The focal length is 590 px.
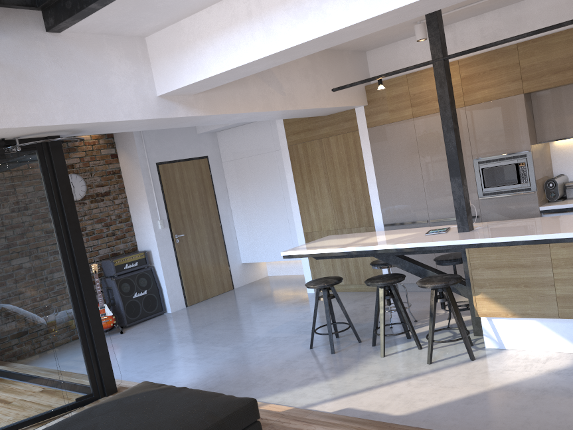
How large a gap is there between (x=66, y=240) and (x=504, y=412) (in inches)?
130

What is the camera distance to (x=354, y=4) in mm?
3376

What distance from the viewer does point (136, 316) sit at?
8010 millimetres

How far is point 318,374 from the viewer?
4.77 meters

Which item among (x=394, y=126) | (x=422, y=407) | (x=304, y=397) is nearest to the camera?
(x=422, y=407)

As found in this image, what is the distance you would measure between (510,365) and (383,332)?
1.07 m

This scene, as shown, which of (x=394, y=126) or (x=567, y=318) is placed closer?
(x=567, y=318)

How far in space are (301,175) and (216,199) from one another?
1.99m

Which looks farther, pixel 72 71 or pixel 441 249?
pixel 441 249

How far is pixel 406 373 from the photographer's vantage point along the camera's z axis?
14.6 ft

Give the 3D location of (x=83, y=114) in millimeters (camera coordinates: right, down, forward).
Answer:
(-1399, -691, 4104)

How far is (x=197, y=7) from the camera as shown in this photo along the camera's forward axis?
4.06 m

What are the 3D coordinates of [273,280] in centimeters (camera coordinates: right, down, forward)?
(-20, 105, 944)

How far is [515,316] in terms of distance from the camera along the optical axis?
14.4 ft

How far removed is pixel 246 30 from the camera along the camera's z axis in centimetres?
392

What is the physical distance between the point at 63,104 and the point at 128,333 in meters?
4.23

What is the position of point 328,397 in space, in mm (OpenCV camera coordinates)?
(311, 1335, 4254)

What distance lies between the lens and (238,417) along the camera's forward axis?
293 cm

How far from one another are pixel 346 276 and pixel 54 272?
398cm

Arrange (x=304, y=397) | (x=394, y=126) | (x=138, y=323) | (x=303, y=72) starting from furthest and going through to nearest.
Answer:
(x=138, y=323)
(x=394, y=126)
(x=303, y=72)
(x=304, y=397)

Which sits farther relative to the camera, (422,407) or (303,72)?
(303,72)

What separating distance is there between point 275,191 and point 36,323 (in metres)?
4.85

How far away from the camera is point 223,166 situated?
30.7ft
